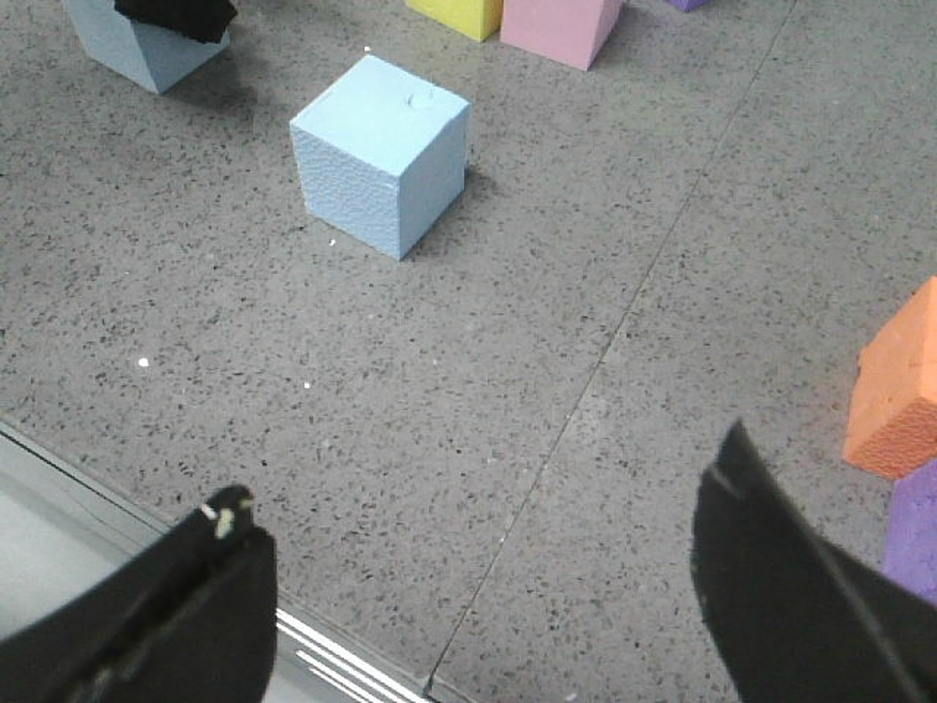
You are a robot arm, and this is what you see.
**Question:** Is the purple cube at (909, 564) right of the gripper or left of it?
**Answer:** right

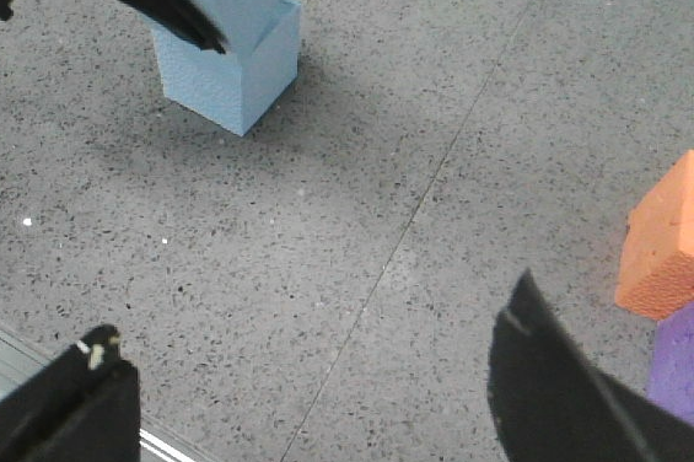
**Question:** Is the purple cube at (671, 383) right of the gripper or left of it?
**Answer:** right

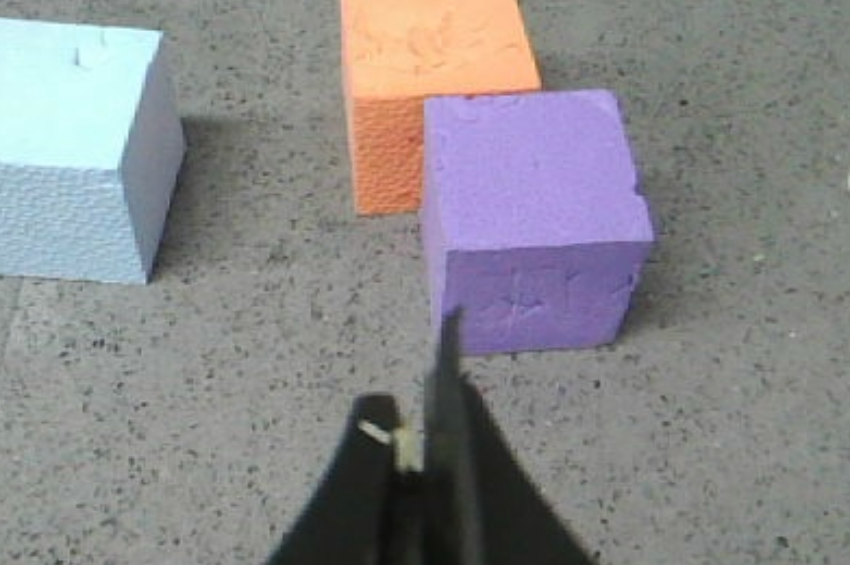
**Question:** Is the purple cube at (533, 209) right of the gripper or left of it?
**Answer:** right

